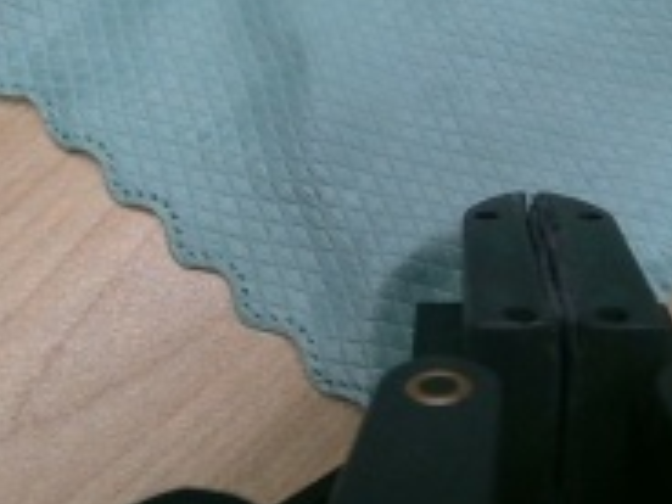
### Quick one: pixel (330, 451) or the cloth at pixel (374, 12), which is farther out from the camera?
cloth at pixel (374, 12)

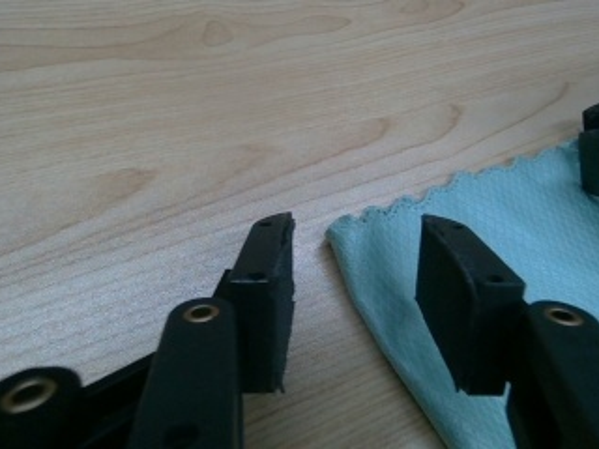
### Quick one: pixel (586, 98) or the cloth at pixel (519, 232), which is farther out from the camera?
pixel (586, 98)

